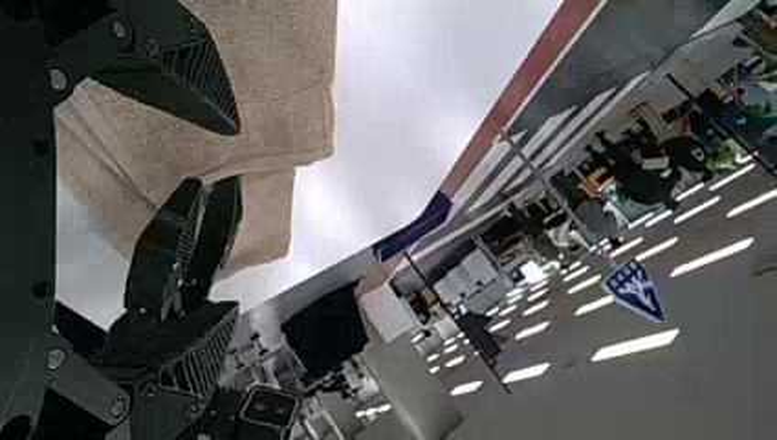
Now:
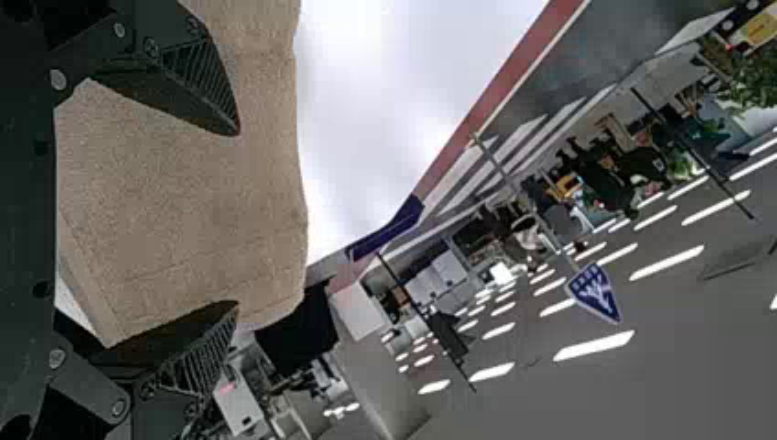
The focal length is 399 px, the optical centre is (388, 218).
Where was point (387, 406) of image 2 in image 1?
[418, 407]
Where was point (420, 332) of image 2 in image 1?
[450, 333]
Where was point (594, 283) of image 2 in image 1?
[634, 279]
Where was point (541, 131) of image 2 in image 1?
[571, 123]
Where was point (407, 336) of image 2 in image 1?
[437, 337]
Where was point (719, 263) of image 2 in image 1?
[769, 256]
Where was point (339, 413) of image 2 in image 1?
[371, 414]
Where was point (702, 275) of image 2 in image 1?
[753, 270]
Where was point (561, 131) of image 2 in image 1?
[592, 122]
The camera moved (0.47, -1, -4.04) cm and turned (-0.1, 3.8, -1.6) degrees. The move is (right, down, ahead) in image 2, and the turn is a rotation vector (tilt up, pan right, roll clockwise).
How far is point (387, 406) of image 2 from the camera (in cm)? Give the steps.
Match in image 1: (418, 407)
Lens distortion: small
Without the rotation = (418, 407) rotated by (0.1, -3.8, 1.6) degrees = (386, 406)
Shift in x = 386 - 387 = -1 px, too small to triangulate
Estimated depth ≈ 633.2 cm
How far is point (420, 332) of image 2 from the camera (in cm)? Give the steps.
Match in image 1: (450, 333)
Lens distortion: small
Without the rotation = (450, 333) rotated by (0.1, -3.8, 1.6) degrees = (420, 333)
Shift in y = 333 - 332 = 1 px, too small to triangulate
Estimated depth ≈ 894.4 cm
